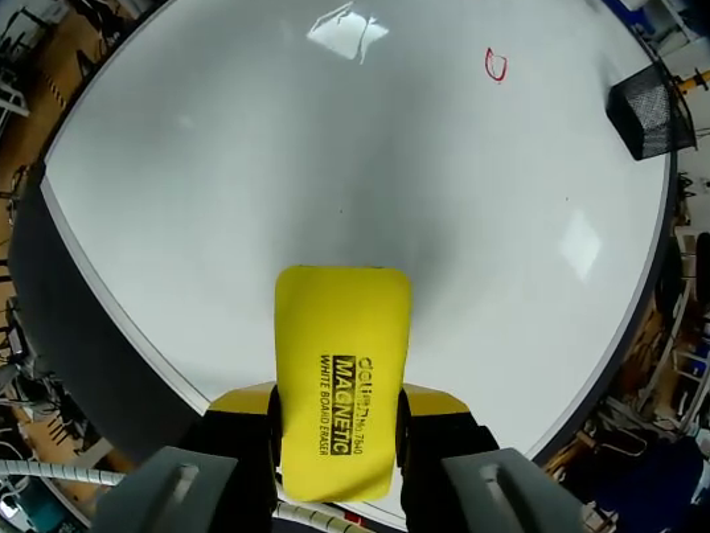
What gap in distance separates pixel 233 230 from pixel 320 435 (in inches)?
5.00

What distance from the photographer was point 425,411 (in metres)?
0.077

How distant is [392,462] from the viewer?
3.39 inches

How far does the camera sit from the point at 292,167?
0.519 ft

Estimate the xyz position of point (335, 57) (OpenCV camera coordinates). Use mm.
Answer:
(-12, -146, 155)

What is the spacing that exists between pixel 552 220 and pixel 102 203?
1.149 feet

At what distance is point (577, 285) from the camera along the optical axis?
0.569ft

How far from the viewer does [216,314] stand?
0.161 m

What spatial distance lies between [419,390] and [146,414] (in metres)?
0.225

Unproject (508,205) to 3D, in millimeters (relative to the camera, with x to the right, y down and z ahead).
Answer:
(105, -41, 167)

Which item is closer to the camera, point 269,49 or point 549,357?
point 269,49

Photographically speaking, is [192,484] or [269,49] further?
[269,49]

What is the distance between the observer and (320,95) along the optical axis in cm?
15.6

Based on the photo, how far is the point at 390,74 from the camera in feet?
0.517

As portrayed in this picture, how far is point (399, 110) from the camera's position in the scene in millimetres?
159

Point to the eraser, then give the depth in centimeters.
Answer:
(343, 367), 8.5 centimeters

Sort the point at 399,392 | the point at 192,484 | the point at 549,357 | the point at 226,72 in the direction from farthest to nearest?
the point at 549,357, the point at 226,72, the point at 399,392, the point at 192,484

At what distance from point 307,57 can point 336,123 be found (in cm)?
6.1
